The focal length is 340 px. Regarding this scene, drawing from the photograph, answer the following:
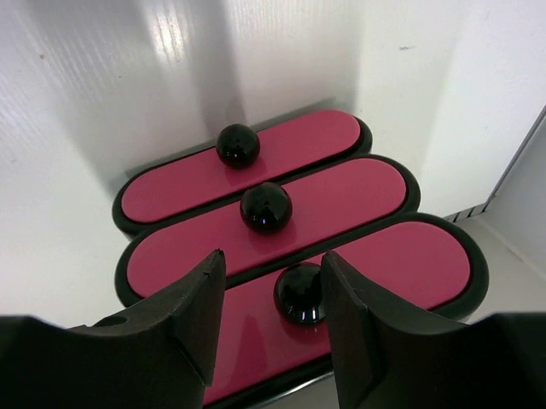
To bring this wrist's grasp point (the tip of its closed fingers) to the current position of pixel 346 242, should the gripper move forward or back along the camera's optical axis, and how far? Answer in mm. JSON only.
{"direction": "forward", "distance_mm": 41}

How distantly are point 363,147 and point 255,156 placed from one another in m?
0.076

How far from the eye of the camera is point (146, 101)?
221 mm

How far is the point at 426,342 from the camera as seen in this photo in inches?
1.82

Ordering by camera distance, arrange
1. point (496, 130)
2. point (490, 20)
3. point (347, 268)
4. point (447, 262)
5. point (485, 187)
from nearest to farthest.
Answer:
1. point (347, 268)
2. point (447, 262)
3. point (490, 20)
4. point (496, 130)
5. point (485, 187)

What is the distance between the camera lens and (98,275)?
32.5 centimetres

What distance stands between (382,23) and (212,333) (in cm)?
23.7

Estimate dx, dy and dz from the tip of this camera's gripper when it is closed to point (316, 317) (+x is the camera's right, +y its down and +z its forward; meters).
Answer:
(0.020, 0.027, 0.002)

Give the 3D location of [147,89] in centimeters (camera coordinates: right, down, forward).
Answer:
(-8.5, -7.7, 21.6)

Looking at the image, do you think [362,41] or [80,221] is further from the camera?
[80,221]

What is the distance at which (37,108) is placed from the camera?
7.91 inches

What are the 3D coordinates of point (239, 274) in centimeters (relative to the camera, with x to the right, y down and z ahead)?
(-2.2, 3.6, 18.5)

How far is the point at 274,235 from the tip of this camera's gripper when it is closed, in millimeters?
47

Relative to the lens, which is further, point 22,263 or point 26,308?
point 26,308

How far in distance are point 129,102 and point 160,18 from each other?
0.057 meters

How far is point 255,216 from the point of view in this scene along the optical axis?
0.617 ft

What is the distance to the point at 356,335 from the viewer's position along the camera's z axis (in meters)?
0.086

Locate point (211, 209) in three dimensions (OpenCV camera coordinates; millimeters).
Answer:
(-44, 0, 217)

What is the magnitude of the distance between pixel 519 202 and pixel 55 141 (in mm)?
603

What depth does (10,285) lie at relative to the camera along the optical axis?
294 millimetres

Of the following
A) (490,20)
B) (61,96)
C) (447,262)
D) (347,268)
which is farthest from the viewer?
(490,20)

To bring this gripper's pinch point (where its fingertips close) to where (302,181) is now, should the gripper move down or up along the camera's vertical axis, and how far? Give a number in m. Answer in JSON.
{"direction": "up", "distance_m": 0.039}

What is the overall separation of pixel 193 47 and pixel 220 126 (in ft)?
0.201

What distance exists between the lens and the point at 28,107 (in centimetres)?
19.9

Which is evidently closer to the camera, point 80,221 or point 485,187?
point 80,221

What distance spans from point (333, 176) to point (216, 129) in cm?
9.9

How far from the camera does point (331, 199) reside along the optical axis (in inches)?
8.17
